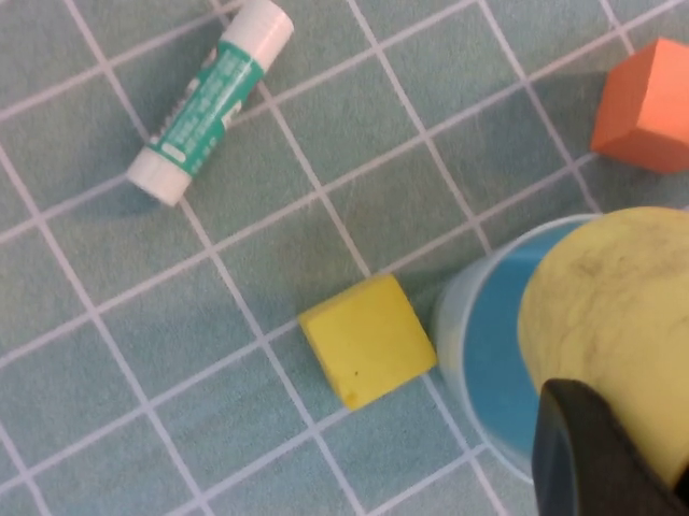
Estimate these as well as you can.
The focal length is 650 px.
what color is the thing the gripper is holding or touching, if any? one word Yellow
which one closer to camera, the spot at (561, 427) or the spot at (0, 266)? the spot at (561, 427)
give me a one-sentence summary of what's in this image A dark gripper at the lower right is by a rounded yellow object over a cup with a blue interior, with a yellow block, an orange block and a green and white glue stick on a tiled surface.
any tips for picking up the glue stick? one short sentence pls Grip it across the middle of its barrel with the jaws closing on its sides.
